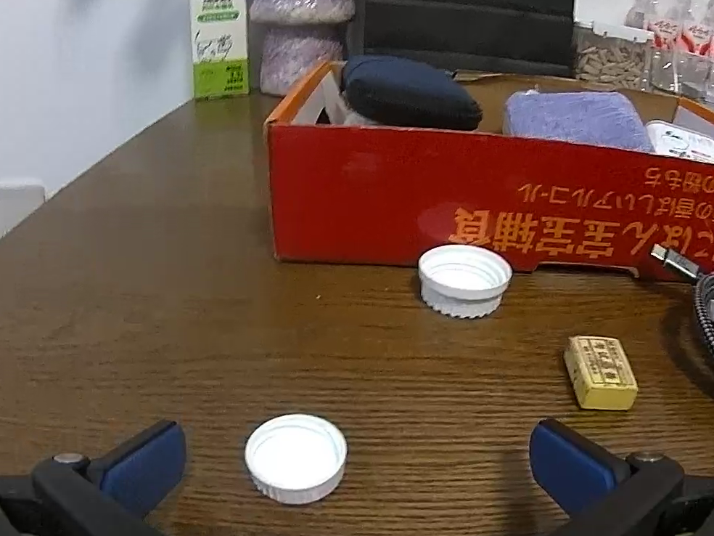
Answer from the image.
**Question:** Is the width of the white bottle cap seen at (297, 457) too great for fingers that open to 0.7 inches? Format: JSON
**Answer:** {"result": true}

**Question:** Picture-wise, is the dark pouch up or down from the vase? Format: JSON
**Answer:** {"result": "down"}

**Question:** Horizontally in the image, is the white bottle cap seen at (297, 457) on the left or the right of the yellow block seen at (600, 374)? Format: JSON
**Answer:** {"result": "left"}

